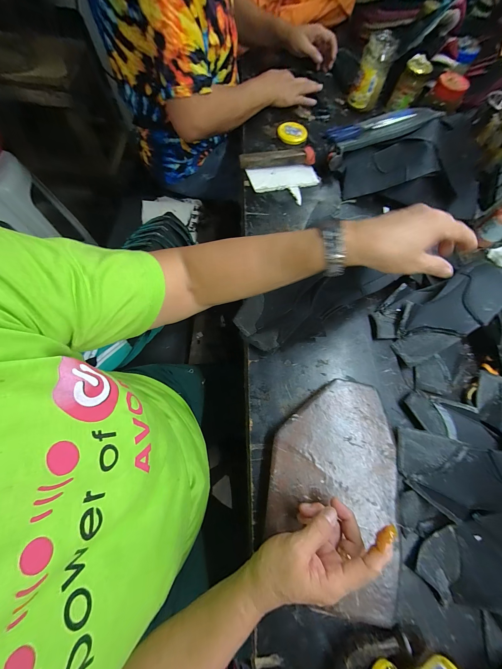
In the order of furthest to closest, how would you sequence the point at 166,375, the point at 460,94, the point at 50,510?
the point at 460,94
the point at 166,375
the point at 50,510

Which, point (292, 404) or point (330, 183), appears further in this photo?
point (330, 183)

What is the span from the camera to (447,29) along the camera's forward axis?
544 mm

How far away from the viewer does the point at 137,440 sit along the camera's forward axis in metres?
0.24

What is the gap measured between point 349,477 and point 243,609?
185 mm

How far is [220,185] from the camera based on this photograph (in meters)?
0.75

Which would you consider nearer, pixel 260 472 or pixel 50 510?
pixel 50 510

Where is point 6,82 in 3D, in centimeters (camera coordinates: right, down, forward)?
(-102.7, -105.8, 103.2)

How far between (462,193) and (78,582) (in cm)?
78.1

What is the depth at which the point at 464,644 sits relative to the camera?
0.30m

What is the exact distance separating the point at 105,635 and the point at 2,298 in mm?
243

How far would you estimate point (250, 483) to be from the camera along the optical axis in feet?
1.11

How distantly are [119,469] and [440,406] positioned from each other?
1.458ft

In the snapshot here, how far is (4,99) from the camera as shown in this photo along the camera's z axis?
1104 millimetres

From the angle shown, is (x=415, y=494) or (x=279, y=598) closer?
(x=279, y=598)

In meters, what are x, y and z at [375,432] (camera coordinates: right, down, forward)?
(0.179, 0.142, 0.355)

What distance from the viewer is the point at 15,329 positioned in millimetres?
159

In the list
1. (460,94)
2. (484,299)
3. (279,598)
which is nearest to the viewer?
(279,598)

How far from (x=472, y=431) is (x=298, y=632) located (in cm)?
34.4

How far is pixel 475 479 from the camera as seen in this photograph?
12.38 inches

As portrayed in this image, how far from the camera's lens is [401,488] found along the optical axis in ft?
1.11

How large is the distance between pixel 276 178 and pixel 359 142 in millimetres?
190

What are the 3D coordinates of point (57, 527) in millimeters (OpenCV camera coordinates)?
(-134, 133, 169)
